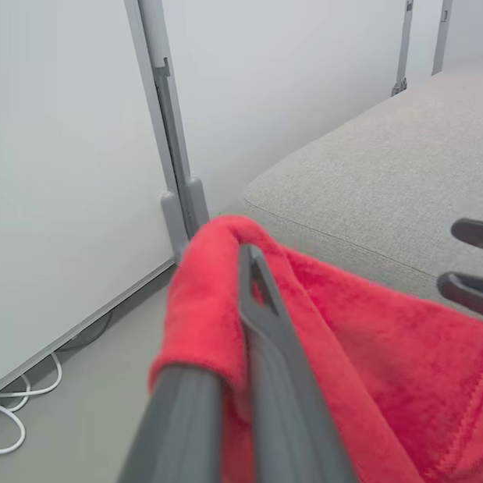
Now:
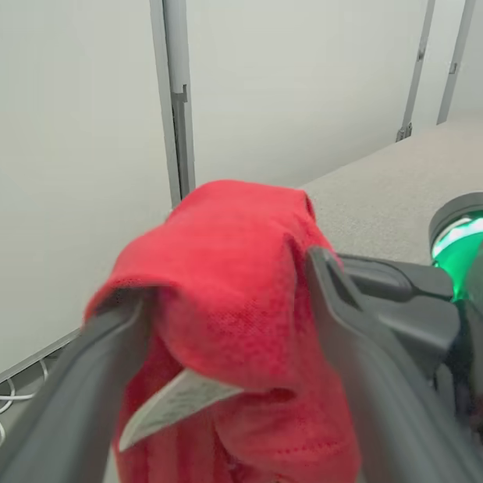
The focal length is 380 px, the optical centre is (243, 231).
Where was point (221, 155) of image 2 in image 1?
[212, 129]
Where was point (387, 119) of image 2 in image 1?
[380, 75]
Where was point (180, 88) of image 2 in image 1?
[161, 62]
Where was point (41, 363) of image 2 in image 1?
[53, 356]
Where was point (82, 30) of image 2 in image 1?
[48, 8]
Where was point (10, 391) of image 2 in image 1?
[25, 387]
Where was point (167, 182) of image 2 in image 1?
[158, 162]
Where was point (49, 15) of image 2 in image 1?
out of view
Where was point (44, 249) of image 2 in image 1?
[40, 242]
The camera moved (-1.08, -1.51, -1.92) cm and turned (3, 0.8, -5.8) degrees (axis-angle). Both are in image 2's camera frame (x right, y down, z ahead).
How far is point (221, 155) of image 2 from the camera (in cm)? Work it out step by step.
Same point in image 1: (212, 129)
Lens distortion: small
Corrected for the turn = (212, 129) rotated by (-3, -0.8, 5.8) degrees = (216, 147)
Parallax in y = 147 − 155 = -8 px, too small to triangulate
Depth by eye ≈ 89.5 cm
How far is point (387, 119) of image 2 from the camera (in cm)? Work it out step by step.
Same point in image 1: (380, 75)
Lens distortion: small
Corrected for the turn = (380, 75) rotated by (-3, -0.8, 5.8) degrees = (385, 112)
Parallax in y = 112 − 119 = -7 px, too small to triangulate
Depth by eye ≈ 141.1 cm
